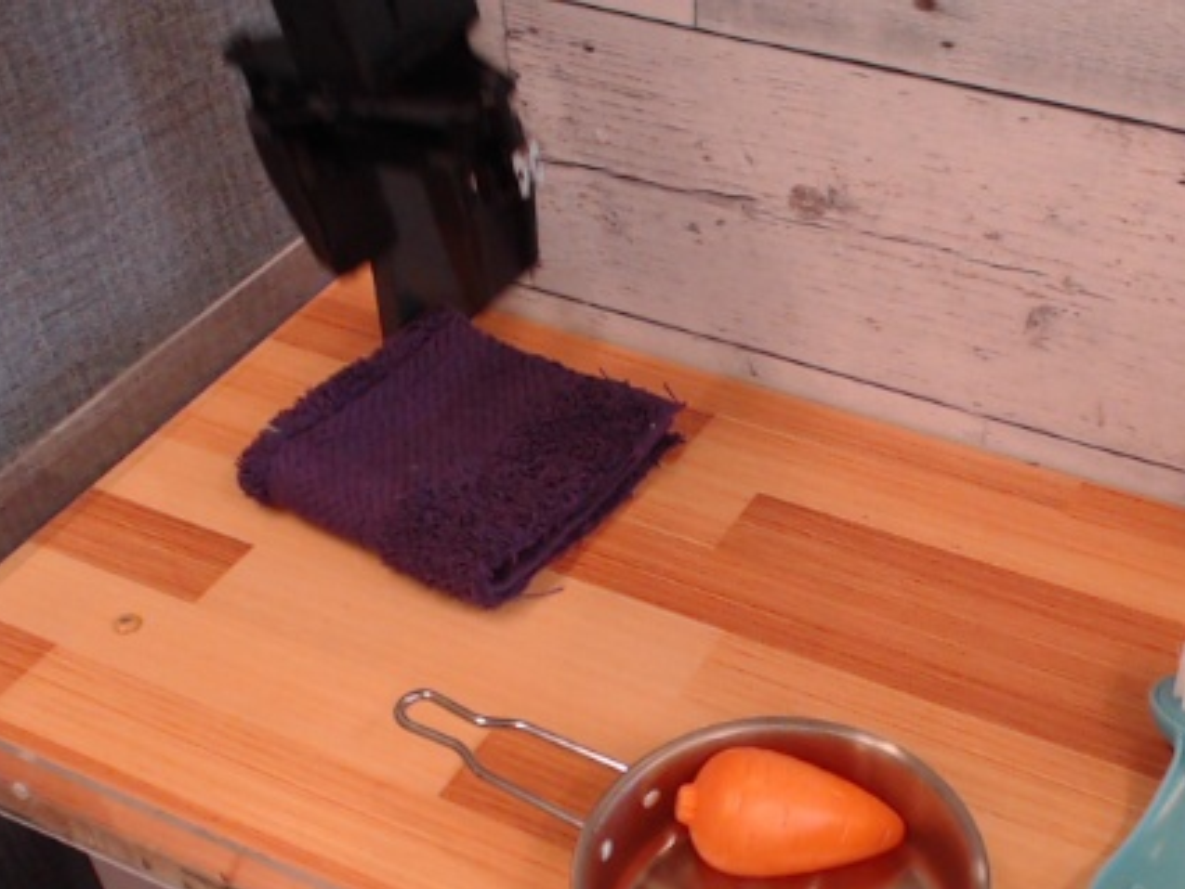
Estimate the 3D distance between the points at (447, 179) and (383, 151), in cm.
3.4
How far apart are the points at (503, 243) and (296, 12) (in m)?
0.079
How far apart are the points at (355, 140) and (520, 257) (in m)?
0.054
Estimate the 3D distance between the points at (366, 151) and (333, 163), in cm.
2.4
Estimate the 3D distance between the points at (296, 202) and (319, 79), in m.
0.047
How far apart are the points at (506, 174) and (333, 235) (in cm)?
7.9
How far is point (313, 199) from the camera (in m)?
0.489
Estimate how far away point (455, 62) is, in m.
0.445
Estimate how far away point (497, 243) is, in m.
0.473
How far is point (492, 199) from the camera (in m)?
0.454
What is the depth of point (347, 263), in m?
0.506
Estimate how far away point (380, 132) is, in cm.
46.5
